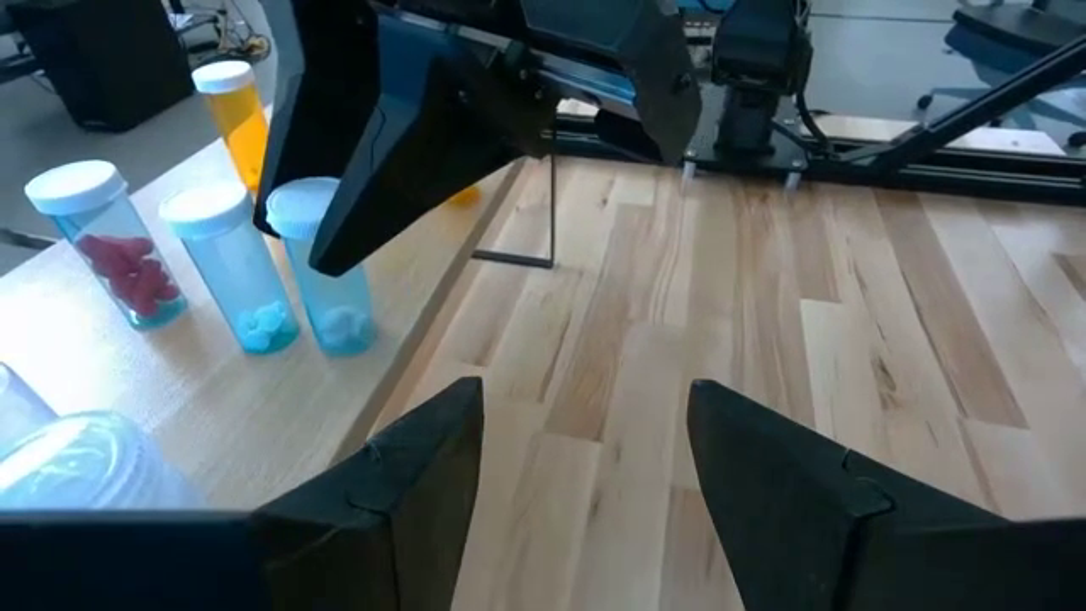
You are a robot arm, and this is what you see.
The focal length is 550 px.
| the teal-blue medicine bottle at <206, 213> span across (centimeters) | 2.2 |
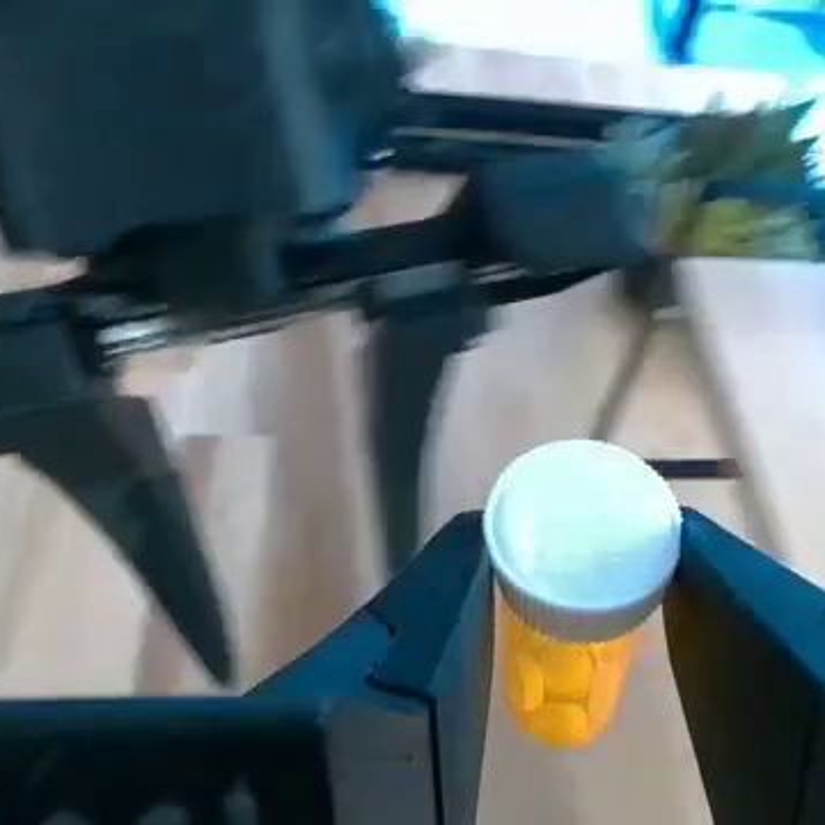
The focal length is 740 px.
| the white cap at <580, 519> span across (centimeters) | 2.4 |
